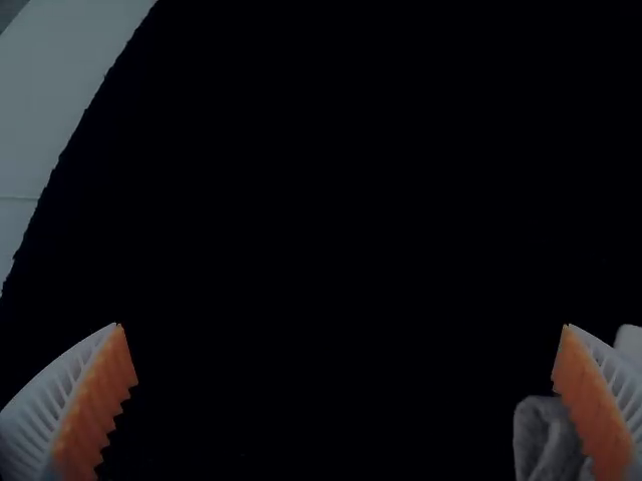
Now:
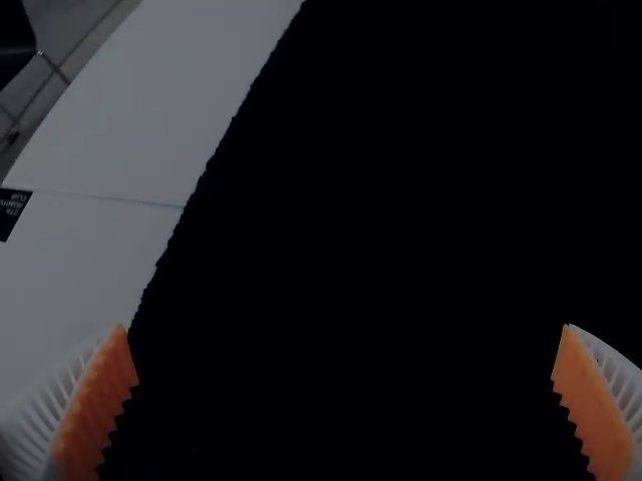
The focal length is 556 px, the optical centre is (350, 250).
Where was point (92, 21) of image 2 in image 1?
out of view
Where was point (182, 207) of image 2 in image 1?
[36, 201]
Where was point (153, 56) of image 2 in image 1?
[31, 54]
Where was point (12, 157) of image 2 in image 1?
out of view
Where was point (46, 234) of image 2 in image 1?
out of view
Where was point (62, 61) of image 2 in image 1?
out of view
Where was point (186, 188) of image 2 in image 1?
[44, 182]
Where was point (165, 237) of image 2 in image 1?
[24, 231]
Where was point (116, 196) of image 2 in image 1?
out of view
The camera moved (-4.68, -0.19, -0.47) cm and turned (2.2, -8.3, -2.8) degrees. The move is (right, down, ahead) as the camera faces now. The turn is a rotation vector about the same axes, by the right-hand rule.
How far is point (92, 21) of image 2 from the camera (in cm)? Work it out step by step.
In image 1: out of view, so can't triangulate
Depth ≈ 213.1 cm
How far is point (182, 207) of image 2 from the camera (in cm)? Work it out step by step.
In image 1: (36, 201)
Lens distortion: too large to triangulate
Depth ≈ 33.1 cm
